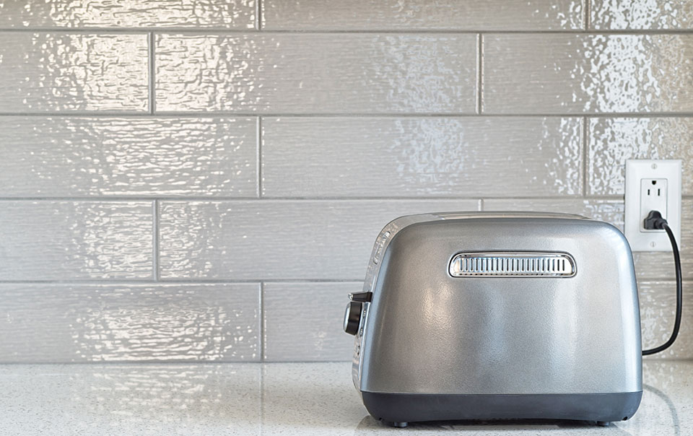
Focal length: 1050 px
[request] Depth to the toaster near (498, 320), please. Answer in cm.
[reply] I'd estimate 101.2 centimetres.
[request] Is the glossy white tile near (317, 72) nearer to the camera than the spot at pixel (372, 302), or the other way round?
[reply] Should be the spot at pixel (372, 302).
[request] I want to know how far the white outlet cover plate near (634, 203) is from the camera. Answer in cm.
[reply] Roughly 131.7 centimetres from the viewpoint.
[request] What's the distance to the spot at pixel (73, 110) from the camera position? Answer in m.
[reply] Approximately 1.295 metres.
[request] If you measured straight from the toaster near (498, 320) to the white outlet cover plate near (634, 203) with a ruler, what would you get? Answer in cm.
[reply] They're about 39.2 centimetres apart.
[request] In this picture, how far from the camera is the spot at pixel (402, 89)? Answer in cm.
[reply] The spot at pixel (402, 89) sits about 130.6 centimetres away.
